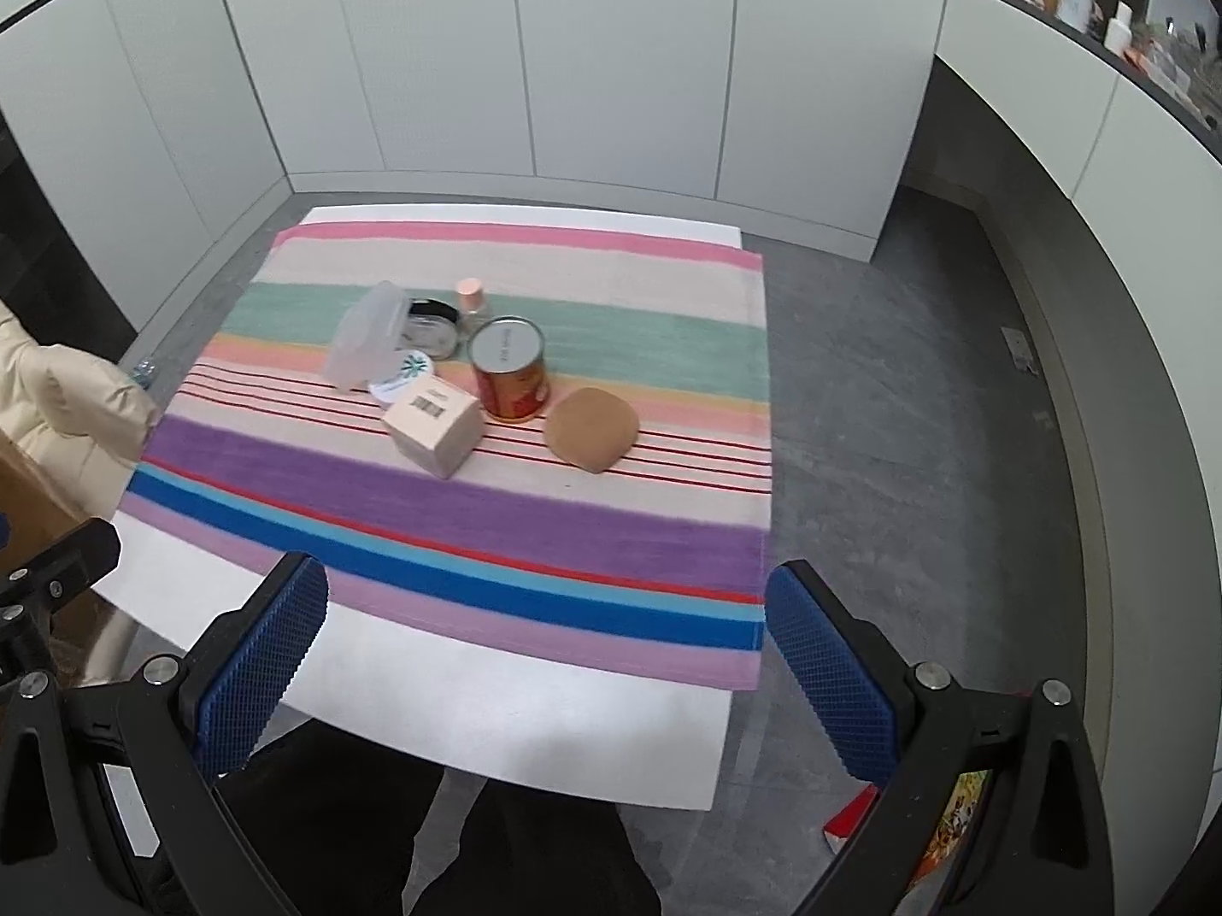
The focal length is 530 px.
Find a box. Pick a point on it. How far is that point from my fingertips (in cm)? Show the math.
Where the fingertips would meet: at (546, 552), depth ≈ 12.9 cm
Box: at (433, 423), depth ≈ 35.4 cm
Forward = object depth - fingertip depth = 35.4 - 12.9 = 22.5 cm
Right of the fingertips ≈ -7.5 cm
Down from the fingertips ≈ -2.6 cm
Straight-line distance = √(forward² + right² + down²) = √(22.5² + (-7.5)² + (-2.6)²) = 23.9 cm
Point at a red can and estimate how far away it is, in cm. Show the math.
Position in the image: (508, 346)
Opposite edges: (502, 317), (514, 421)
Size in pixels = √((514 - 502)² + (421 - 317)²) = 105 px
True size ≈ 7.8 cm
Distance = focal length × true size / size in pixels = 530 × 7.8 / 105 = 39.4 cm
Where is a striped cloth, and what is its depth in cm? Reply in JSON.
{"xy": [637, 566], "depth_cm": 33.0}
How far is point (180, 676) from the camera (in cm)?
6.2
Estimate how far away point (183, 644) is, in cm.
30.7
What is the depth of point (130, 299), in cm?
106.2
